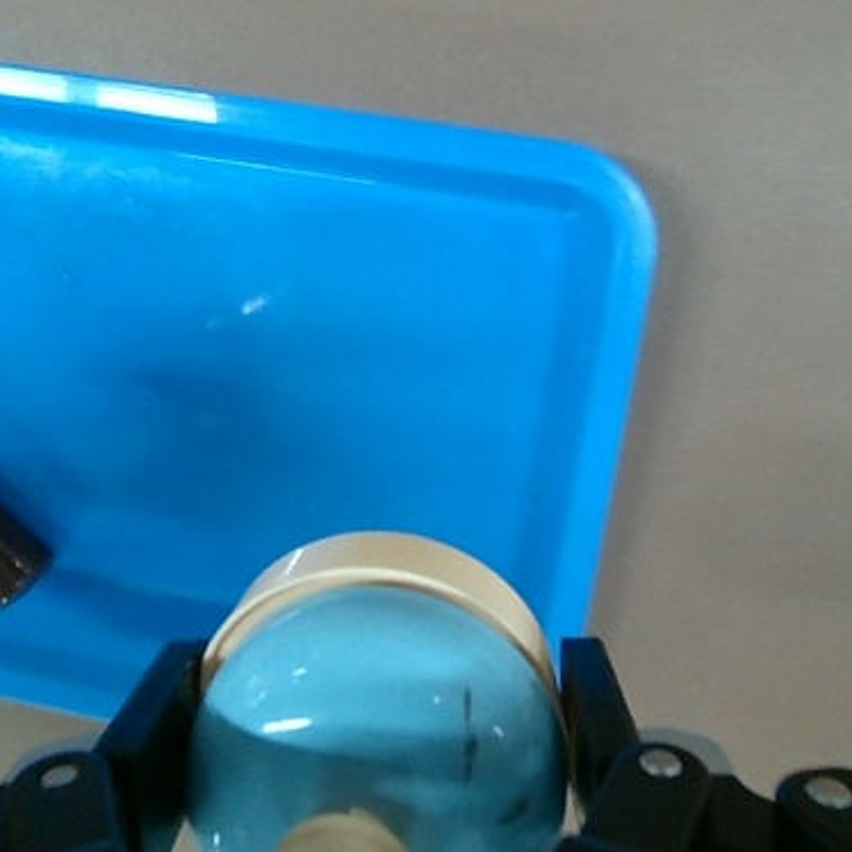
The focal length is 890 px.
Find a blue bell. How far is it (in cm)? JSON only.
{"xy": [381, 716], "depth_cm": 12.0}
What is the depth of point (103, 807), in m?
0.104
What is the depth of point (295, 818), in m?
0.119
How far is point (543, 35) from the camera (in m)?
0.328
